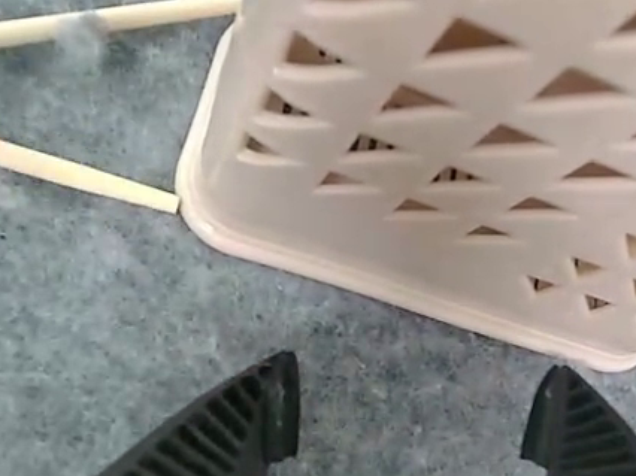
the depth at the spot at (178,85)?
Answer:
approximately 17.2 centimeters
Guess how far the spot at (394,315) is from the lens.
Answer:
approximately 16.9 centimeters
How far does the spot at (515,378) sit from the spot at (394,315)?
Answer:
approximately 3.7 centimeters
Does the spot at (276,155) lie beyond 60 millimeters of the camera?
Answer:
yes
